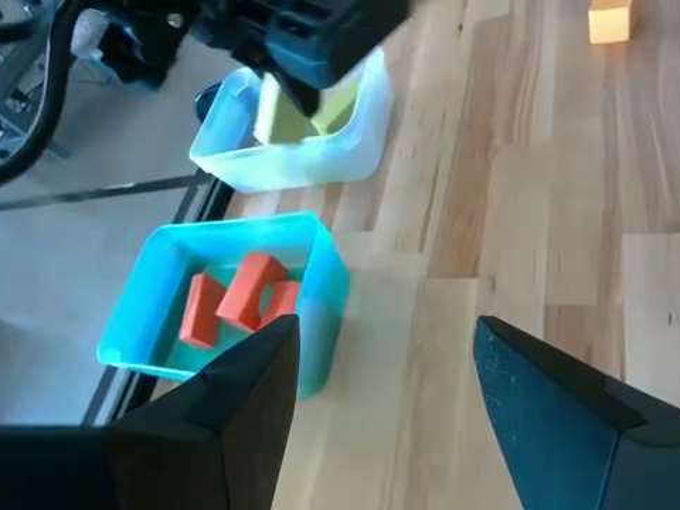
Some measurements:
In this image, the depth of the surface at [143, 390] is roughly 402 mm.
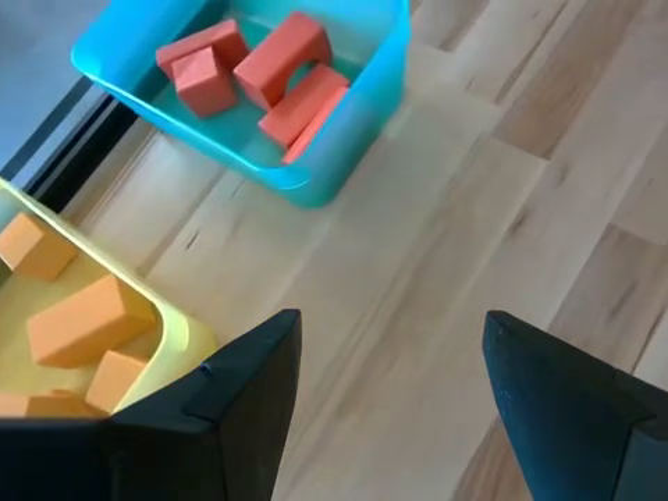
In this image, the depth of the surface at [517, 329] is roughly 91 mm.
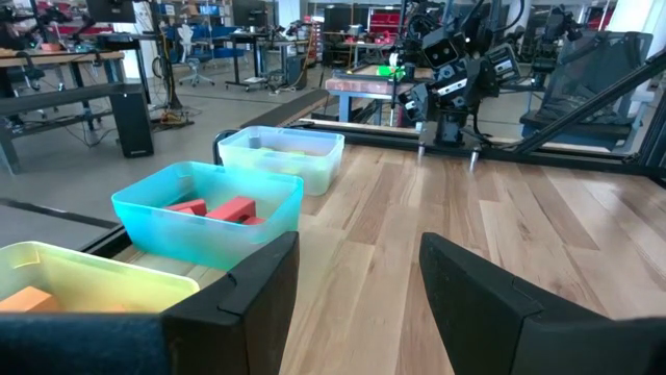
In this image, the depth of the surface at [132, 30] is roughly 4347 mm.
